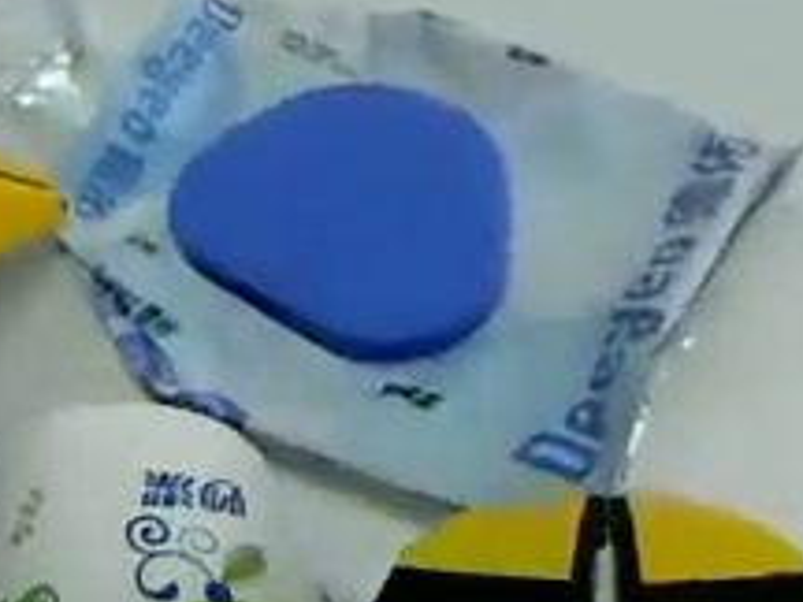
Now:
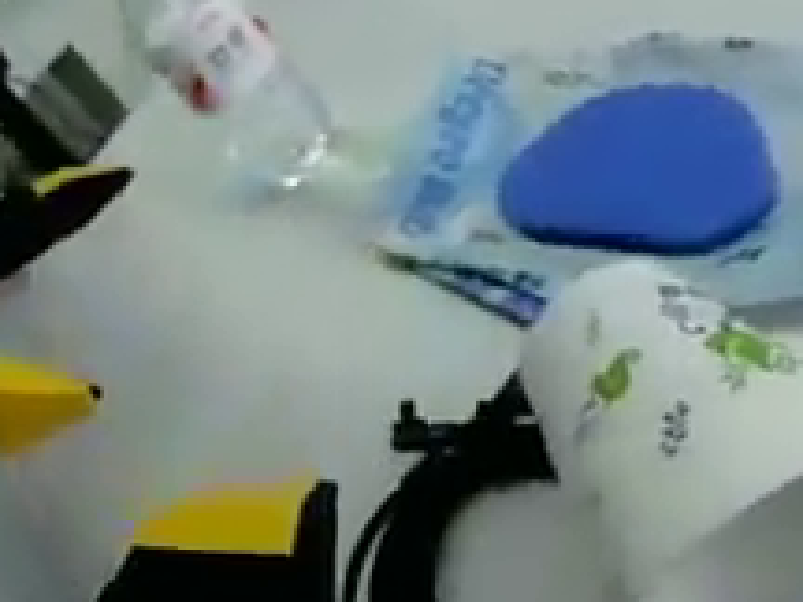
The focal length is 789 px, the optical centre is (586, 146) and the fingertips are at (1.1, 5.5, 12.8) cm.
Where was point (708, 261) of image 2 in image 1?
[362, 382]
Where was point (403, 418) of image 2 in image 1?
out of view
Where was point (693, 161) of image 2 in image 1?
[405, 217]
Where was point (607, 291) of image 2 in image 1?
[74, 458]
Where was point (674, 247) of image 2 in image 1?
[333, 340]
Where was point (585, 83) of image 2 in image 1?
[328, 62]
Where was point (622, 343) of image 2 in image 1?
[42, 572]
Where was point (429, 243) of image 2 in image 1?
[89, 231]
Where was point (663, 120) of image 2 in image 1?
[390, 142]
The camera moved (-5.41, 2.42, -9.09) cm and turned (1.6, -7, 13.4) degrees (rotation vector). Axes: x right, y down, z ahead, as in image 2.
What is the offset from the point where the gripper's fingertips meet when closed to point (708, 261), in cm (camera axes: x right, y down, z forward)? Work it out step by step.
Match in image 1: (362, 382)
Lens distortion: noticeable, but triangulation still works here
Without the rotation = (362, 382) rotated by (-1.6, 7, -13.4) degrees = (523, 434)
Parallax in x = 523 - 708 = -185 px
Pixels from centre = 523 - 586 = -63 px
Depth = (focal length · move right - pixels from centre · move ahead) / parallax = (789 · (-5.41) - (-63) · (-9.09)) / (-185) = (-4268.49 - 572.67) / (-185) = -4841.16 / (-185) = 26.2 cm
Right of the camera = (x - centre x) · depth / focal length = (708 - 586) · 26.2 / 789 = 4.1 cm
Down from the camera = (y - centre y) · depth / focal length = (261 - 146) · 26.2 / 789 = 3.8 cm
From the fingertips = (right, down, depth) - fingertips = (4.1, 3.8, 26.2) - (1.1, 5.5, 12.8) = (3.0, -1.7, 13.4) cm
Between the fingers? no
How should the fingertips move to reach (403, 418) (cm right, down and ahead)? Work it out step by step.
Match in image 1: out of view, so can't triangulate
Estimated depth ≈ 24.8 cm
Right of the camera ≈ -6.1 cm
Down from the camera ≈ 9.1 cm
From the fingertips = (right, down, depth) - fingertips = (-6.1, 9.1, 24.8) - (1.1, 5.5, 12.8) = (-7.2, 3.6, 12.0) cm
Between the fingers? no
